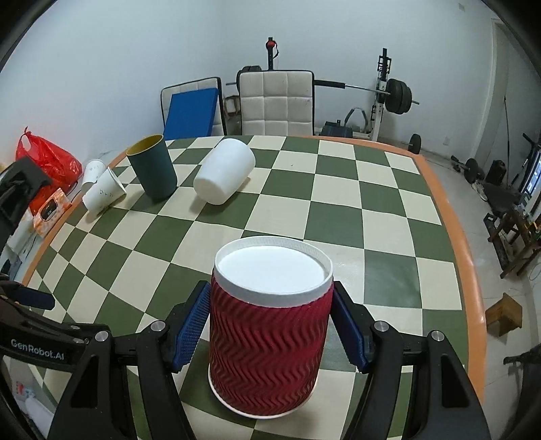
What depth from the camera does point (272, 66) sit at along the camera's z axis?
1440 mm

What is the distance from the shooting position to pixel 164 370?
0.049 meters

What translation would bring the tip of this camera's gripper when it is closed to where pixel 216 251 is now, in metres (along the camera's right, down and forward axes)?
(-0.073, -0.006, 0.153)

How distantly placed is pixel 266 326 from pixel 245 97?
1.098 metres

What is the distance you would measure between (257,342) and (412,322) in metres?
0.221

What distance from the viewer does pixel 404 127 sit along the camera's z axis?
5.619 feet

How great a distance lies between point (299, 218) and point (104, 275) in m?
0.337

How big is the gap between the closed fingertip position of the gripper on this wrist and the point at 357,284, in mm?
156

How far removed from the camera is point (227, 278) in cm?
8.8

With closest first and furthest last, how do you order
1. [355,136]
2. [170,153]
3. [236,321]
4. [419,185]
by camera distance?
[236,321] → [419,185] → [170,153] → [355,136]

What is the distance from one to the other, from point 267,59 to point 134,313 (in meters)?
2.101

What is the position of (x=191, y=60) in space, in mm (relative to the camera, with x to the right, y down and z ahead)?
(-631, -1395, 1210)

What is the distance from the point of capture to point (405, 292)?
218mm

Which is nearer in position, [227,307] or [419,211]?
[227,307]

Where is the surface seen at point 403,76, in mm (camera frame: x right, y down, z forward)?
(1306, -1477, 1271)

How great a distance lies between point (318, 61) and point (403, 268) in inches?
78.31

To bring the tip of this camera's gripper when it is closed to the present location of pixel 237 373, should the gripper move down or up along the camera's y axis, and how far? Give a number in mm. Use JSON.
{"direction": "down", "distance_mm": 38}

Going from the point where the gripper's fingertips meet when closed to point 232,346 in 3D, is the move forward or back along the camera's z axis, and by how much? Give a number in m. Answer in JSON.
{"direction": "back", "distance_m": 0.042}

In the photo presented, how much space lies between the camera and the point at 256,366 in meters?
0.084

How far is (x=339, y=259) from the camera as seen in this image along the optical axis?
260mm

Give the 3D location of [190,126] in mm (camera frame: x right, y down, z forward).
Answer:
(-473, -631, 1100)

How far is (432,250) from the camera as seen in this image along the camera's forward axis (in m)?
0.252

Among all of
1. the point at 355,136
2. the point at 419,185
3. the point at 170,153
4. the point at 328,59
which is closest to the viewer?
the point at 419,185

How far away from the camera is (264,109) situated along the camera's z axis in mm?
948

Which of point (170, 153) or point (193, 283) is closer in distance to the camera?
point (193, 283)

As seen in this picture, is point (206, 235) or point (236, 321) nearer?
point (236, 321)

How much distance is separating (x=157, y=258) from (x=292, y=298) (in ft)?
0.873
